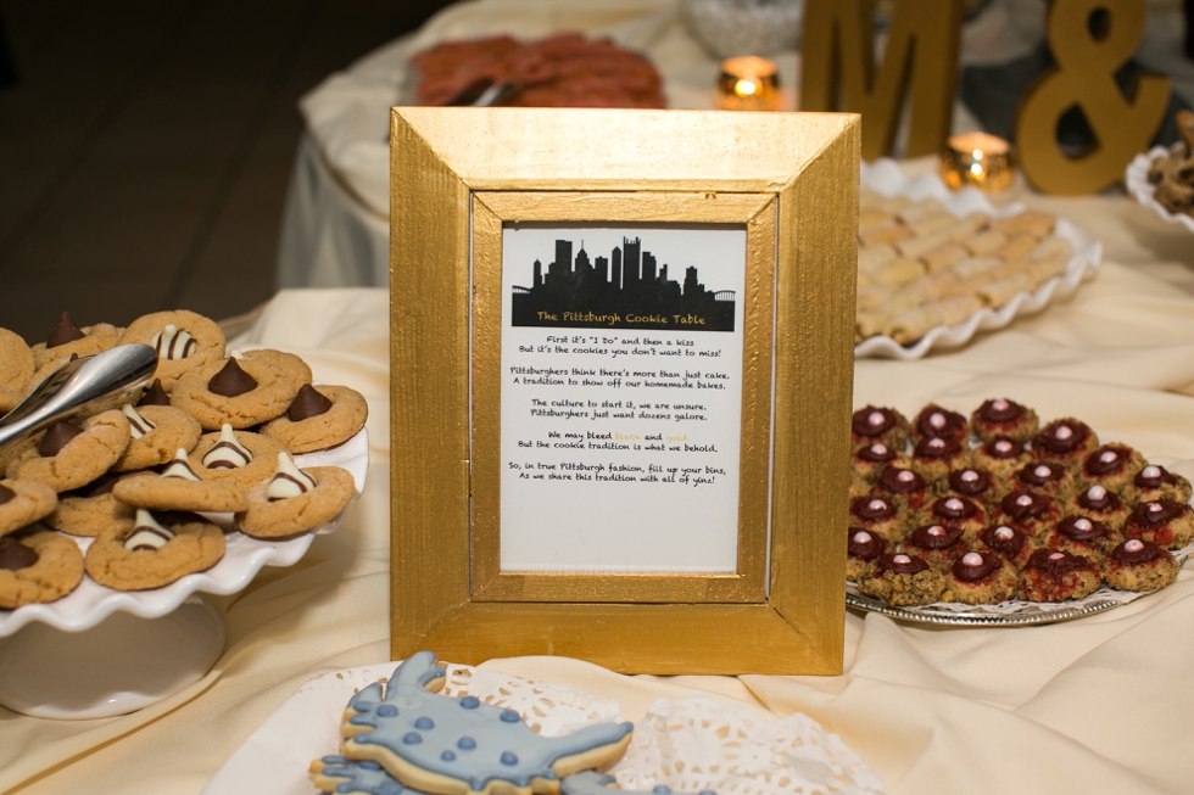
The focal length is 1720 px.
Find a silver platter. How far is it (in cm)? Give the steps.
Pixel: (980, 617)
Edge pixels: (846, 605), (1119, 605)
Apparent span = 1119 - 846 = 273 px
True span ≈ 14.7 cm
Depth = focal length × true span / apparent span = 1720 × 14.7 / 273 = 92.6 cm
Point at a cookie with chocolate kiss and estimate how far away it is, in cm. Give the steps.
Pixel: (234, 393)
Edge pixels: (171, 396), (297, 390)
Apparent span = √((297 - 171)² + (396 - 390)²) = 126 px
True span ≈ 6.8 cm
Depth = focal length × true span / apparent span = 1720 × 6.8 / 126 = 92.8 cm
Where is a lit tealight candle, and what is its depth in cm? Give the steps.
Pixel: (977, 162)
Edge pixels: (942, 157), (1010, 167)
Apparent span = √((1010 - 942)² + (167 - 157)²) = 69 px
True span ≈ 6.3 cm
Depth = focal length × true span / apparent span = 1720 × 6.3 / 69 = 157.0 cm
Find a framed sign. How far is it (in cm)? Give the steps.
Pixel: (624, 386)
Edge pixels: (614, 113), (629, 668)
Apparent span = √((629 - 614)² + (668 - 113)²) = 555 px
True span ≈ 28.3 cm
Depth = focal length × true span / apparent span = 1720 × 28.3 / 555 = 87.7 cm
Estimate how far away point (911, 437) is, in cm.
110.2
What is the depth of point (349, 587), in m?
0.976
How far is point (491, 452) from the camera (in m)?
0.884
